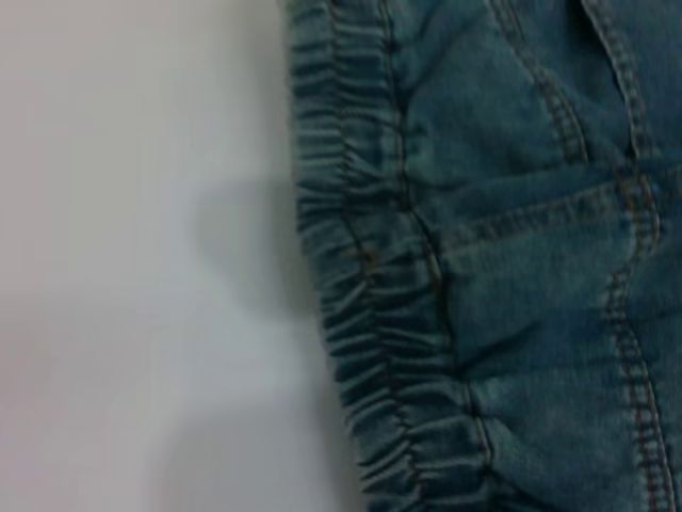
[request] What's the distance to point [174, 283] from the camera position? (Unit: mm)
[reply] 244 mm
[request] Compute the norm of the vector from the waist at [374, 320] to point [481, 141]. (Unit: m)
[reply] 0.088 m
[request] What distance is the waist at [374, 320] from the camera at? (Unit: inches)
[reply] 8.9 in
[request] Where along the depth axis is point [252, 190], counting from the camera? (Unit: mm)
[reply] 258 mm
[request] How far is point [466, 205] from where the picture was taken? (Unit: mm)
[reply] 234 mm
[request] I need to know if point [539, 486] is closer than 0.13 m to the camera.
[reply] no
